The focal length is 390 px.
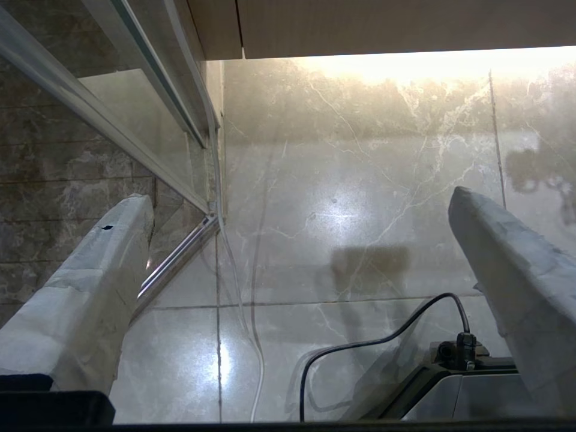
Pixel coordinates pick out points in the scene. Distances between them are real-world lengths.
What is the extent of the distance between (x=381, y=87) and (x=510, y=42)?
28.9cm

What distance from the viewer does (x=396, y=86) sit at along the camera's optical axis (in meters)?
0.90

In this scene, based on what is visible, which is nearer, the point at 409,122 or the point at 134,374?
the point at 134,374

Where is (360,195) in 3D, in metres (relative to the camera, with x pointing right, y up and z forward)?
(0.157, 0.045, 0.861)

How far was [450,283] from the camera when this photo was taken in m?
0.84

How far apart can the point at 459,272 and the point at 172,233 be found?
1.999ft

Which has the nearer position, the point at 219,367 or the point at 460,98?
the point at 219,367

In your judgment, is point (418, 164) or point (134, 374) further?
point (418, 164)

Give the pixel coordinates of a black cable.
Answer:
(465,319)

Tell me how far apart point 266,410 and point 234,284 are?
0.858 ft

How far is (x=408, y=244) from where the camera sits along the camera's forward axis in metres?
0.85

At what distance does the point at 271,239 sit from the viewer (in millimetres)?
839

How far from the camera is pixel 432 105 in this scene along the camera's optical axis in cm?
89.6

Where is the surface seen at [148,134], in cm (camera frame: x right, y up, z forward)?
(-14.7, 8.6, 40.3)

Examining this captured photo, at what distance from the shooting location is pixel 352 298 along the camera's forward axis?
82.6 cm

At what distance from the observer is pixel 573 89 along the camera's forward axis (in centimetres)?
91.1

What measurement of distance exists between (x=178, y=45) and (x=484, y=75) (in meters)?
0.74

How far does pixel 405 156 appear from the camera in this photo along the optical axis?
87.7 centimetres
